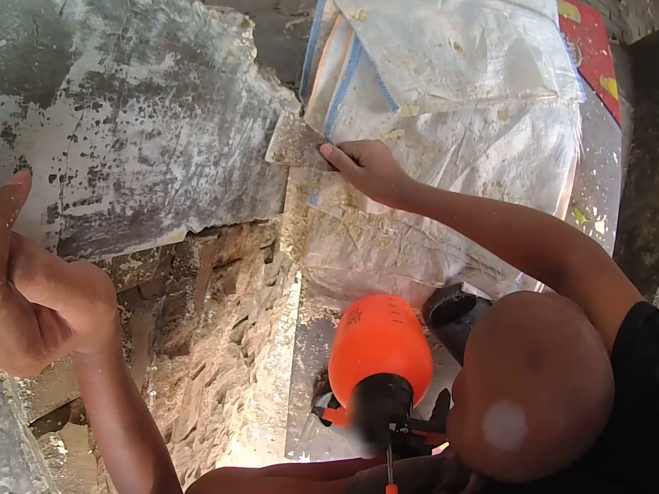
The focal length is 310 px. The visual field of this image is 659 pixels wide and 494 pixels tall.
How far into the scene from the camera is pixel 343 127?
44.9 cm

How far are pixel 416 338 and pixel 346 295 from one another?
18.9 cm

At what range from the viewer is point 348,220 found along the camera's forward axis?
526 mm

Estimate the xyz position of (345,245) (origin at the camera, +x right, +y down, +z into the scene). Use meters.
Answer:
(0.027, -0.002, 0.535)

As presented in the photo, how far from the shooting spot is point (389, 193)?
1.291ft

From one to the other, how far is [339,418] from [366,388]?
55 mm

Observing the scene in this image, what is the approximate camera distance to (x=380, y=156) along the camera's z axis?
39.7 centimetres

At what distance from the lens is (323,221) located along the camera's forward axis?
0.527 metres

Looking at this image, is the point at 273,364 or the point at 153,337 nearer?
the point at 153,337

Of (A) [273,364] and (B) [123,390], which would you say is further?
(A) [273,364]

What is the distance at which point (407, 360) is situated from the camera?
1.203ft

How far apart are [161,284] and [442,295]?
0.432 metres

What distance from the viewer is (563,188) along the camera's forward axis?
0.423 meters

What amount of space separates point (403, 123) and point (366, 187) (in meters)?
0.144

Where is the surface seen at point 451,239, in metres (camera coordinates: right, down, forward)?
(0.209, -0.012, 0.511)

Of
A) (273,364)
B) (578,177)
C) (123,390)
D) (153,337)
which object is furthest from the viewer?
(273,364)

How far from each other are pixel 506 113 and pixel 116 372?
58.3 cm

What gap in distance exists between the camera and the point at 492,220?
1.002 ft

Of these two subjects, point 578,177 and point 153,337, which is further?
point 578,177

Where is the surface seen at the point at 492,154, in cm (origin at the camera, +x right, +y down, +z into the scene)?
(26.5, -14.8, 44.1)

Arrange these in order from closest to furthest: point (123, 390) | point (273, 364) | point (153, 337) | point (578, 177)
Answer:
1. point (123, 390)
2. point (153, 337)
3. point (578, 177)
4. point (273, 364)

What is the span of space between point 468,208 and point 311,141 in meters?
0.216

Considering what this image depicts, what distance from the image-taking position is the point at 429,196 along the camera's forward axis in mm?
361
